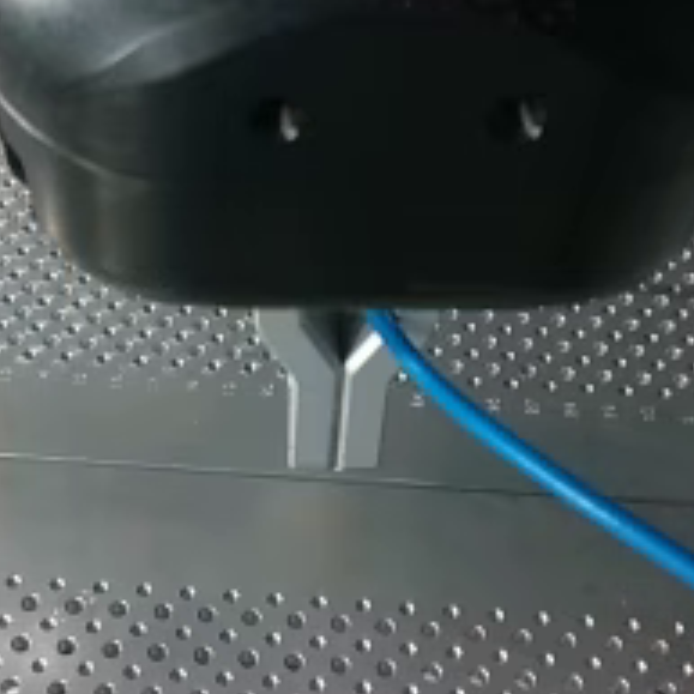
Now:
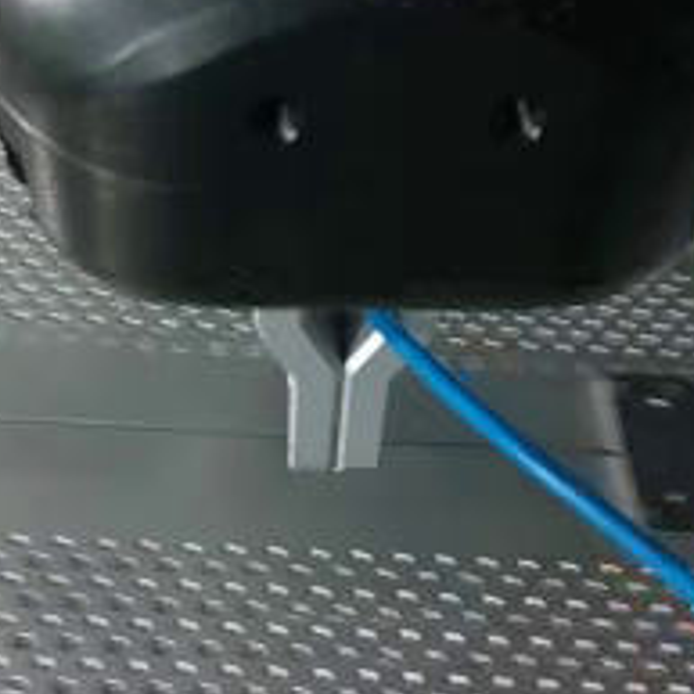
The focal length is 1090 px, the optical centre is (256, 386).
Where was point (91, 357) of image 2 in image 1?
[215, 403]
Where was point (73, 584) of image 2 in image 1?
[200, 637]
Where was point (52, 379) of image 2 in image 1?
[176, 425]
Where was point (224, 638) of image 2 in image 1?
out of view
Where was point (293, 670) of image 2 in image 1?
out of view
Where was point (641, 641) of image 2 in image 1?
out of view
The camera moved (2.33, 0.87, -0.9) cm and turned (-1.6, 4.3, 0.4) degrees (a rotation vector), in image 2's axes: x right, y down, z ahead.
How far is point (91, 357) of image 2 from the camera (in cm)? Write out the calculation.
In image 1: (215, 403)
Lens distortion: small
Without the rotation = (215, 403) rotated by (1.6, -4.3, -0.4) degrees = (133, 373)
Disparity in x = 133 - 91 = 42 px
Pixels from centre = 133 - 256 = -123 px
Depth = (focal length · move right - pixels from centre · move ahead) / disparity = (1090 · 2.33 - (-123) · (-0.9)) / 42 = (2539.7 - 110.7) / 42 = 2429 / 42 = 57.8 cm
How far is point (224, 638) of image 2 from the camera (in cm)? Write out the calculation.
In image 1: out of view, so can't triangulate
Depth ≈ 48.1 cm
